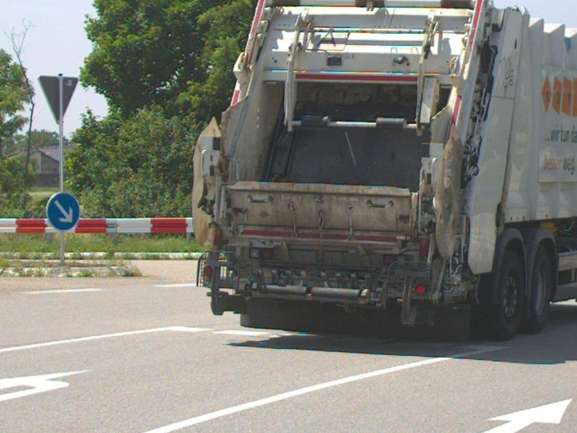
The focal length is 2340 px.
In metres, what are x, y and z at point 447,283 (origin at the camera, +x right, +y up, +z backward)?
(1.49, -0.62, -21.96)

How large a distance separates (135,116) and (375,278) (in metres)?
45.7

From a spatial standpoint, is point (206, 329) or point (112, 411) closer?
point (112, 411)

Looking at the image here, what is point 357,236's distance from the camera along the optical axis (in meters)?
22.3

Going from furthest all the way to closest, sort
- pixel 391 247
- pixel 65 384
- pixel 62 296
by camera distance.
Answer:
pixel 62 296 → pixel 391 247 → pixel 65 384

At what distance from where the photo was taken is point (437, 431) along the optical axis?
50.4 feet

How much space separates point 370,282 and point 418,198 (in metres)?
0.92

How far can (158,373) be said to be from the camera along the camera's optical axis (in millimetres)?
19195

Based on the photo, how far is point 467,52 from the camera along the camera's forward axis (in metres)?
22.9

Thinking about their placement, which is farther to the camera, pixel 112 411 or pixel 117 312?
pixel 117 312

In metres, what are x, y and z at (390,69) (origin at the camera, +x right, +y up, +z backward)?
(1.01, 1.45, -23.23)

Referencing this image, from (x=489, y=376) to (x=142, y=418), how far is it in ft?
16.5

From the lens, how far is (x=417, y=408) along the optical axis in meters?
16.9

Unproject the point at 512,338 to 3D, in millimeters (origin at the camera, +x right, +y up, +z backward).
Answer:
(2306, -1255, -24120)

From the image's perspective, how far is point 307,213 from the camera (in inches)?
886

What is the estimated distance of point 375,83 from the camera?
23.3m

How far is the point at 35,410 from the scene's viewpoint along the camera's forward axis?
1602 centimetres

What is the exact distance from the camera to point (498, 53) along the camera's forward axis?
76.1ft

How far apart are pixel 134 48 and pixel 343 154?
137 ft

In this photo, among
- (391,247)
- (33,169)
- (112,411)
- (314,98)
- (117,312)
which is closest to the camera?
(112,411)

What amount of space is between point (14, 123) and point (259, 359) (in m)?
47.8

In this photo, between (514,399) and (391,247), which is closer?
(514,399)

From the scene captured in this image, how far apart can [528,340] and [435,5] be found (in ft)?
11.9
